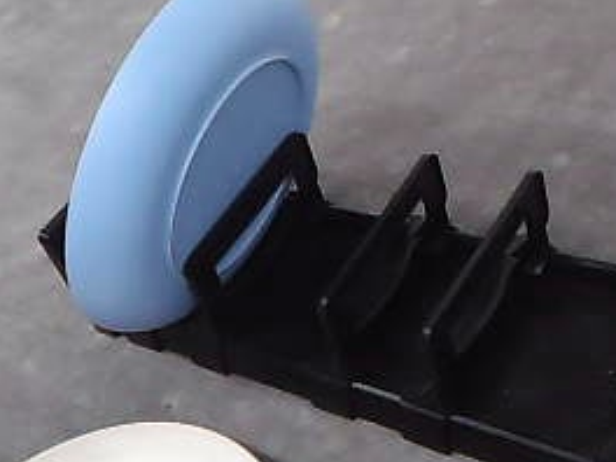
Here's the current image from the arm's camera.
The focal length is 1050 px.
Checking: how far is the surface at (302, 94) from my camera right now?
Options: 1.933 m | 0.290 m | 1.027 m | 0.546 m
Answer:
0.546 m
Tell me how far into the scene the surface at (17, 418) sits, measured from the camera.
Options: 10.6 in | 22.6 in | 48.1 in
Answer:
22.6 in
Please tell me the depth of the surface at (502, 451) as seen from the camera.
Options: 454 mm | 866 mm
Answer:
454 mm
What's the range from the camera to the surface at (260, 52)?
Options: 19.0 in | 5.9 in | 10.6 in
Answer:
19.0 in
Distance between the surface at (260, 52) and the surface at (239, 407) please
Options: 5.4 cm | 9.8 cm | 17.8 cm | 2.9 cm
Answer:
17.8 cm
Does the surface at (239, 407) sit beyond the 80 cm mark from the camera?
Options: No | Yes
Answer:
No
